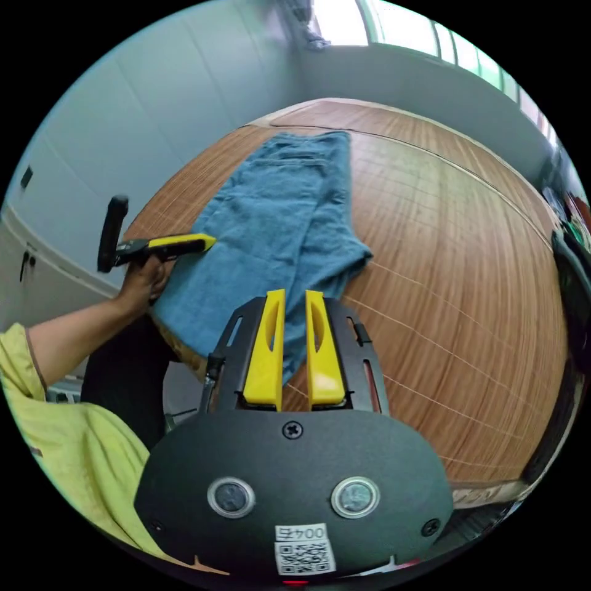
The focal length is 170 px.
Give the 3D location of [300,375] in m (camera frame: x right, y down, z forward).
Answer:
(0.007, 0.102, 0.221)

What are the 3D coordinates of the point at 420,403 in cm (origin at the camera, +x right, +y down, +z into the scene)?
(17.6, 14.4, 17.6)

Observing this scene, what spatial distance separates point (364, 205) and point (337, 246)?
0.460ft

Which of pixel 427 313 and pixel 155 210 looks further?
pixel 155 210

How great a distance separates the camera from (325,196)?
0.306 meters

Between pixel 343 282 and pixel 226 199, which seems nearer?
pixel 343 282

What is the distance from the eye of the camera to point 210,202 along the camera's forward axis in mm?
362

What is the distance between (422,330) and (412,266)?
105mm

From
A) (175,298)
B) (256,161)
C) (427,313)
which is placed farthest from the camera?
(256,161)

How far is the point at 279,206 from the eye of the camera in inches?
12.43

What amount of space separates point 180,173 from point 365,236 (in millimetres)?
736

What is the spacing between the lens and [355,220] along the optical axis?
0.956ft

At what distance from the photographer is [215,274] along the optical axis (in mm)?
289

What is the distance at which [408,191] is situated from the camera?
0.296m

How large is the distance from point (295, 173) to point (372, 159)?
0.231 m

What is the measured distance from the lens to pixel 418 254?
0.245 metres

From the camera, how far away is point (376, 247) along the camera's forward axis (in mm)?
264

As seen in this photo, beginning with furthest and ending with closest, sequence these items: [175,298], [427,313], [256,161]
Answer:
[256,161] → [175,298] → [427,313]

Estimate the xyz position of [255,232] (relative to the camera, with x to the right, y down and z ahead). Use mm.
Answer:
(-75, -129, 304)

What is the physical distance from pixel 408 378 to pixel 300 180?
0.432 metres

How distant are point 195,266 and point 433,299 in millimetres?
431

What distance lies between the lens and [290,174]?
346 mm
